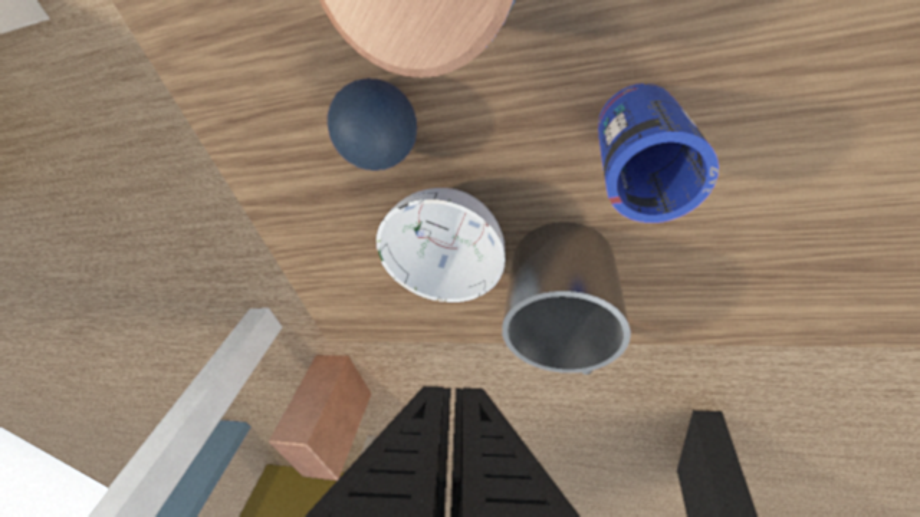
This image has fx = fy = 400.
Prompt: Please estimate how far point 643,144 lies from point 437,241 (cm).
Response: 18.8 cm

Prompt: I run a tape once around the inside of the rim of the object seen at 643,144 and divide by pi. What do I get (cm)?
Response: 4.0 cm

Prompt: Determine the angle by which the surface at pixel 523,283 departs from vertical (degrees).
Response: 1°

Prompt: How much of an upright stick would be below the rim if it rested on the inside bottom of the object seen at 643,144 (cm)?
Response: 7.2 cm

